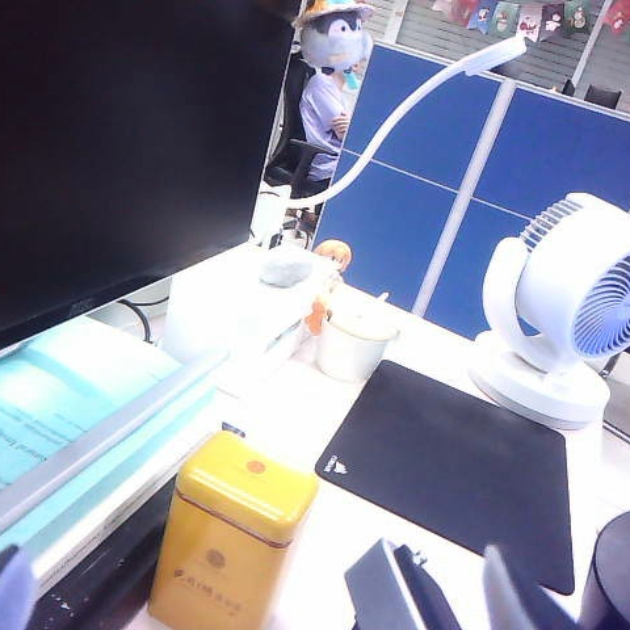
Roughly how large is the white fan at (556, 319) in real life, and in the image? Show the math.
Actual span ≈ 30.3 cm
Edge pixels: (506, 405), (620, 210)
Span in the image = √((620 − 506)² + (405 − 210)²) = 226 px
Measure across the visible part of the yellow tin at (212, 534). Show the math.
Actual span ≈ 8.1 cm
Edge pixels: (168, 518), (284, 562)
Span in the image = √((284 − 168)² + (562 − 518)²) = 124 px
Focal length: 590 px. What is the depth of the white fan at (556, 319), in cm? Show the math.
Distance = focal length × actual span / span in the image = 590 × 30.3 / 226 = 79.1 cm
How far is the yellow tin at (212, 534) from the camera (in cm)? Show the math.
Distance = focal length × actual span / span in the image = 590 × 8.1 / 124 = 38.5 cm
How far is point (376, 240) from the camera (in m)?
2.793
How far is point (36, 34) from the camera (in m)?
0.295
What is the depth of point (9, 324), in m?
0.356
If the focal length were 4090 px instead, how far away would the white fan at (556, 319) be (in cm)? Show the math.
Distance = focal length × actual span / span in the image = 4090 × 30.3 / 226 = 548.3 cm
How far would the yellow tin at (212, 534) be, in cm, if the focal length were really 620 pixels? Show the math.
Distance = focal length × actual span / span in the image = 620 × 8.1 / 124 = 40.5 cm
